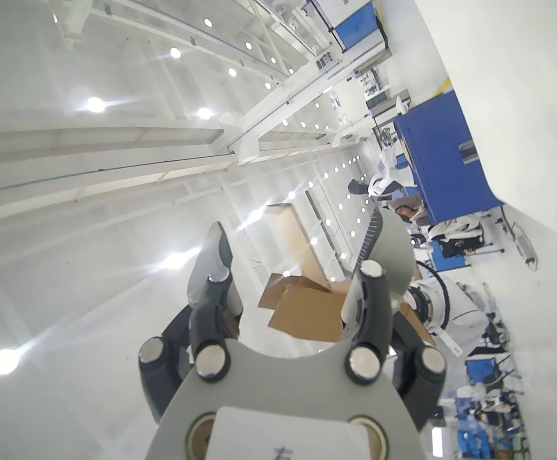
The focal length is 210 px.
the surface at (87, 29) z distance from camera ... 10.1 feet
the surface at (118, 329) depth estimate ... 10.7 feet
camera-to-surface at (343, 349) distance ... 0.2 feet
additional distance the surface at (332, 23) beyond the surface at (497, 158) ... 13.5 feet
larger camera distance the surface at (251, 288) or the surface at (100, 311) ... the surface at (251, 288)
